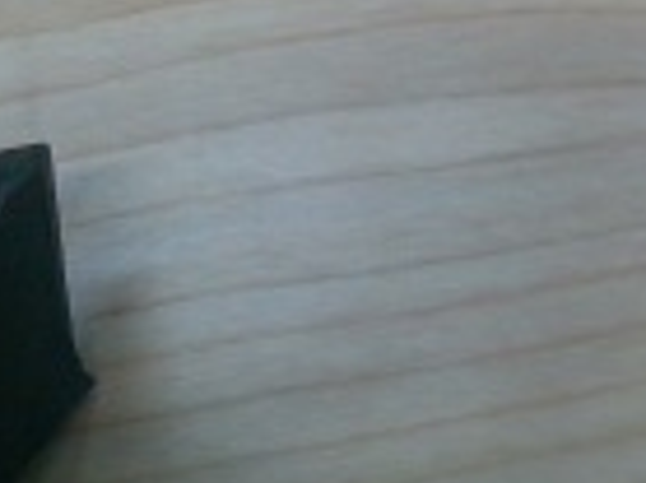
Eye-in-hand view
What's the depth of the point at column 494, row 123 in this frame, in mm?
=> Close to 111 millimeters.
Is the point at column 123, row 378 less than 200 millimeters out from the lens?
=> yes
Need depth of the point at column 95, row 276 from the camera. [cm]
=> Depth: 10.9 centimeters.
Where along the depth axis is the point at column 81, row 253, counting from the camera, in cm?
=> Estimated at 11.0 centimeters.
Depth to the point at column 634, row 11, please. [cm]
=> It's roughly 11.4 centimeters from the lens.
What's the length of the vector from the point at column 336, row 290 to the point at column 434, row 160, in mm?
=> I get 18 millimeters.
